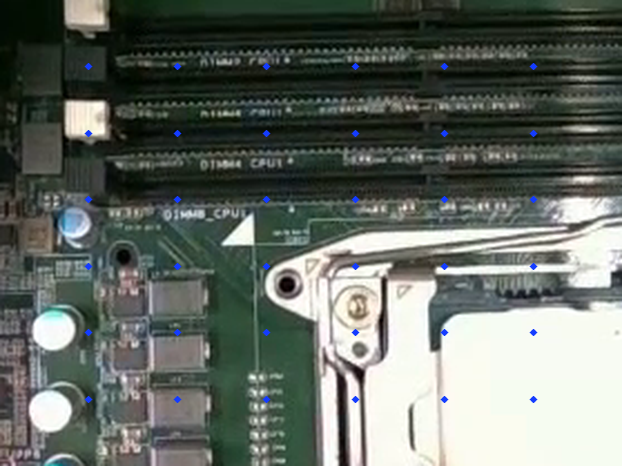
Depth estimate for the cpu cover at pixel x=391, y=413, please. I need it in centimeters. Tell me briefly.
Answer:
The depth at the cpu cover at pixel x=391, y=413 is 16.6cm.
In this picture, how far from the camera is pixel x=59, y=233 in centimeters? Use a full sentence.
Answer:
Seen from the camera, pixel x=59, y=233 lies at a depth of 17.1cm.
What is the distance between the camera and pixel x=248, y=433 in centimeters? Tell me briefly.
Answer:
Looking through the camera, pixel x=248, y=433 is about 17.0cm away.
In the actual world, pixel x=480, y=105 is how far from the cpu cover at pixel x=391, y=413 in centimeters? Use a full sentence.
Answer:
The real-world distance between pixel x=480, y=105 and the cpu cover at pixel x=391, y=413 is approximately 6.3cm.
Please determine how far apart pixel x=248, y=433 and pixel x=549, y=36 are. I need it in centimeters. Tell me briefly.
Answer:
A string stretched from pixel x=248, y=433 to pixel x=549, y=36 would measure 9.9cm.
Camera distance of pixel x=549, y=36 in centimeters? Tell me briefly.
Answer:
The depth of pixel x=549, y=36 is 17.9cm.
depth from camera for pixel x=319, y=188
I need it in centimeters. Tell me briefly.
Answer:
The distance from the camera to pixel x=319, y=188 is 17.3cm.
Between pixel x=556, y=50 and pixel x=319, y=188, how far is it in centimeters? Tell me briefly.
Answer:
Taking depth into account, pixel x=319, y=188 and pixel x=556, y=50 are 5.6cm apart.
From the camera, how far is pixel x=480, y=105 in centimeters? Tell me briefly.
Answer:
Along the camera's viewing axis, pixel x=480, y=105 is 17.7cm out.
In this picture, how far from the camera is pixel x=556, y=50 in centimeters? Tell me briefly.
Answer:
Pixel x=556, y=50 has a depth from the camera of 18.0cm.
